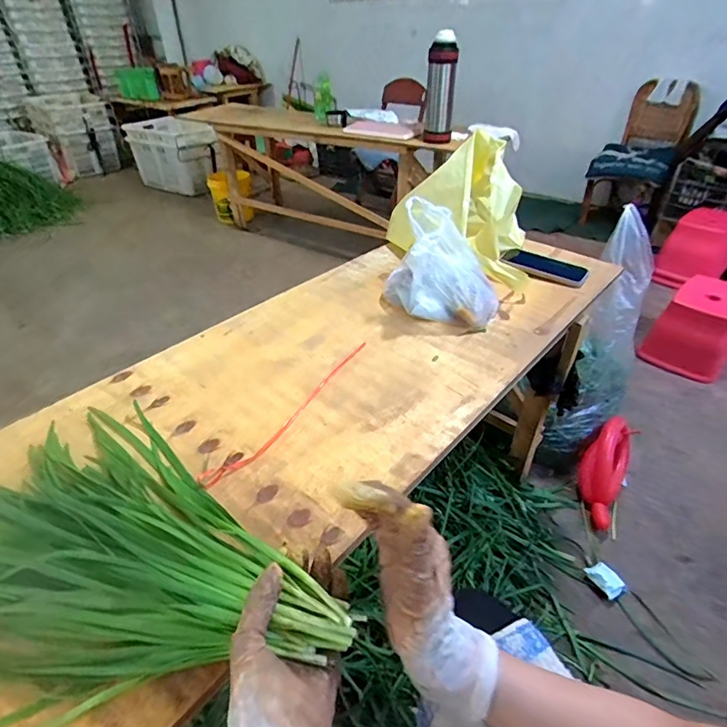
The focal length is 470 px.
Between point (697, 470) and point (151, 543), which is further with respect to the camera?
point (697, 470)

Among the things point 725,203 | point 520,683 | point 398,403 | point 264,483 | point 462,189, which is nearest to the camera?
point 520,683

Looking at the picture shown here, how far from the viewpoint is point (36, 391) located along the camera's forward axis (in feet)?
5.636

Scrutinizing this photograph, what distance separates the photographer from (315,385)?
0.674 meters

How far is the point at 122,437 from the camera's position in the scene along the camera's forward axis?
1.929 feet

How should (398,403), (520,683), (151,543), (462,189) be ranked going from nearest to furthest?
(520,683), (151,543), (398,403), (462,189)

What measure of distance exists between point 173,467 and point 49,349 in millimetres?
1735

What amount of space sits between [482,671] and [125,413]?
1.706 ft

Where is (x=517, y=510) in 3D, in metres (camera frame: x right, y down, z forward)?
(0.382, 0.366, 1.160)

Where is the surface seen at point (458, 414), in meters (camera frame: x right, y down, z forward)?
(0.124, 0.068, 0.612)

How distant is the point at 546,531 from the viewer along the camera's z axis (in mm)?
1135

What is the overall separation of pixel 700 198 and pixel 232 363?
248.8 cm

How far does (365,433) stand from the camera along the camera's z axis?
593 mm

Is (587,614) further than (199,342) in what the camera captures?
Yes

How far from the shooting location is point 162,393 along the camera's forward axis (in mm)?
659

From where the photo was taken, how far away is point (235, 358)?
72.1 centimetres

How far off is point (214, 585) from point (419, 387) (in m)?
0.371

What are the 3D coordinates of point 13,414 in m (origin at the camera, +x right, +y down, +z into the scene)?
(-1.218, 0.179, 1.624)

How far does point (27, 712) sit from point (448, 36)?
2109mm

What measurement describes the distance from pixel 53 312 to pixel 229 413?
199.9 centimetres

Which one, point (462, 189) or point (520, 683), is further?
point (462, 189)

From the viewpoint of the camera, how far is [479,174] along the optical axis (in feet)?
3.386

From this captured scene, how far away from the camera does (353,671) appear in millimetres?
873
